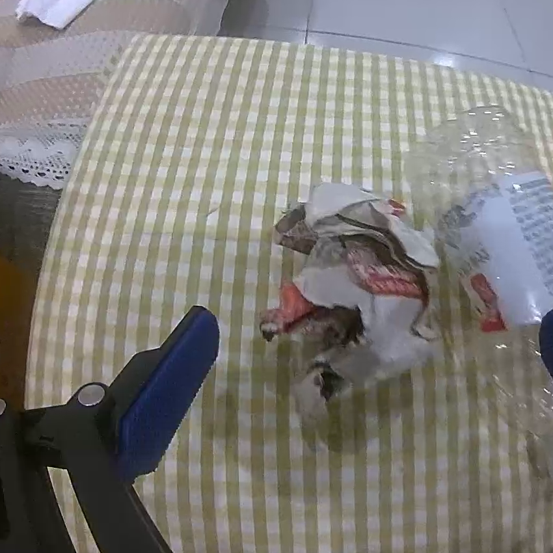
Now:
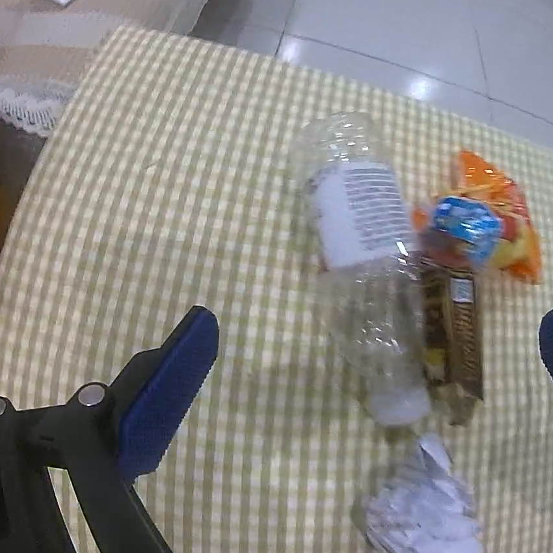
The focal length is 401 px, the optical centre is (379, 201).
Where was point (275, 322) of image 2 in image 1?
[424, 396]
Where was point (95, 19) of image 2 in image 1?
[102, 38]
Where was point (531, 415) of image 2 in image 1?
out of view
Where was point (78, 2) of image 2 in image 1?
[78, 23]
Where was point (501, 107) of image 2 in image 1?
[543, 78]
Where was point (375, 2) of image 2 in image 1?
out of view
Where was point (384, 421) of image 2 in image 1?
out of view
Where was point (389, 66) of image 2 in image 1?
[424, 51]
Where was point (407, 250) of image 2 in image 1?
out of view
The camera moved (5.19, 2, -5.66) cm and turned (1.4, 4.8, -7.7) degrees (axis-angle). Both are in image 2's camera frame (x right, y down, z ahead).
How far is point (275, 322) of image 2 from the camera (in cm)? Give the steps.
Same point in image 1: (424, 396)
Lens distortion: too large to triangulate
Depth by eye ≈ 20.9 cm
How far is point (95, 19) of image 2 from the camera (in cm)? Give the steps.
Same point in image 1: (102, 38)
Lens distortion: too large to triangulate
Depth by eye ≈ 30.6 cm
